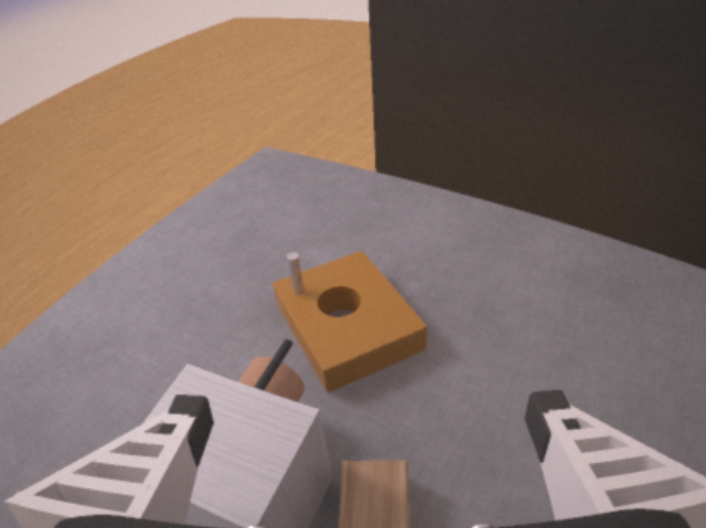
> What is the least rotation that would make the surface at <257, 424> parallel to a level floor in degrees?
Around 0°.
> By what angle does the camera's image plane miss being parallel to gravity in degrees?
Around 40°.
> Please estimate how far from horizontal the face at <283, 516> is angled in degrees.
Around 90°.
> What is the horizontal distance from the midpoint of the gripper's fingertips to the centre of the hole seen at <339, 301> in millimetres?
Around 135 millimeters.
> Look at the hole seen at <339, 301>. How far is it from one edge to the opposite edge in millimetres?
Around 25 millimeters.
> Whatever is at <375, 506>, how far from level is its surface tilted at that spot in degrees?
Around 0°.
